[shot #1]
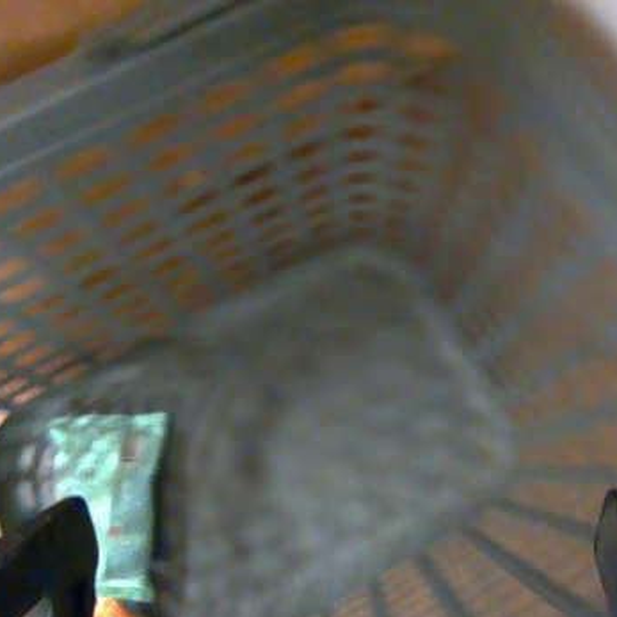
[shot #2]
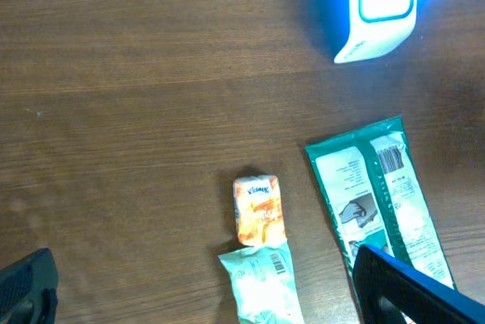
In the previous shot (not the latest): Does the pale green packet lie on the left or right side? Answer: left
